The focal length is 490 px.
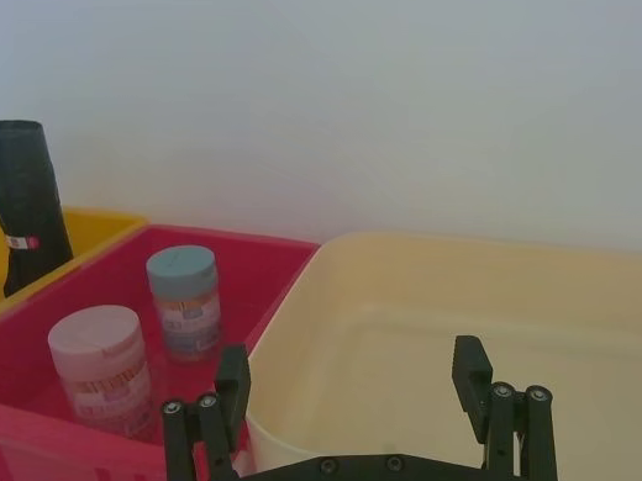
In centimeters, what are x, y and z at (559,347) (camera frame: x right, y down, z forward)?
(19.3, 8.6, 38.3)

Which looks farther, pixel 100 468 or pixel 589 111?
pixel 589 111

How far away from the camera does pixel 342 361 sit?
1.252 ft

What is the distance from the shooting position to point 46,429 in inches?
9.05

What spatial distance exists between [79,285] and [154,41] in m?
0.219

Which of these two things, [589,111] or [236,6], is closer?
[589,111]

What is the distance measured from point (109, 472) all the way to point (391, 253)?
27.0 cm

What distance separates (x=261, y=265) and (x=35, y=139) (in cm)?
20.3

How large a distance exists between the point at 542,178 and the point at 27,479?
0.390 m

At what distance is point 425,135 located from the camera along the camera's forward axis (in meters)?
0.383

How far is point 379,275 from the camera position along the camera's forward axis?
0.428m

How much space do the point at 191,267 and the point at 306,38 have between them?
19.7 centimetres

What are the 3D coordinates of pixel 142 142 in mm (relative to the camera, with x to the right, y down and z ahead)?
(-173, -95, 479)

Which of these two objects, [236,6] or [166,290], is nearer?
[166,290]

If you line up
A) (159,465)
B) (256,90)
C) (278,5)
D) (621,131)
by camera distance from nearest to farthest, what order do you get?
(159,465) < (621,131) < (278,5) < (256,90)

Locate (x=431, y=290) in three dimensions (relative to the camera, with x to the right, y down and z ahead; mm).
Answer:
(97, 44, 422)

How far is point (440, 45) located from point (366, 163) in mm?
108

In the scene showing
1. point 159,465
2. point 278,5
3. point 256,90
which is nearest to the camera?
point 159,465

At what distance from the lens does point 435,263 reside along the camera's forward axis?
0.410 meters

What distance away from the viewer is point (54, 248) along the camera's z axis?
42.2 cm

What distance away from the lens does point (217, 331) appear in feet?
1.253

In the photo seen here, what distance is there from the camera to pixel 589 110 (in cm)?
33.4

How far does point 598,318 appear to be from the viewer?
379mm
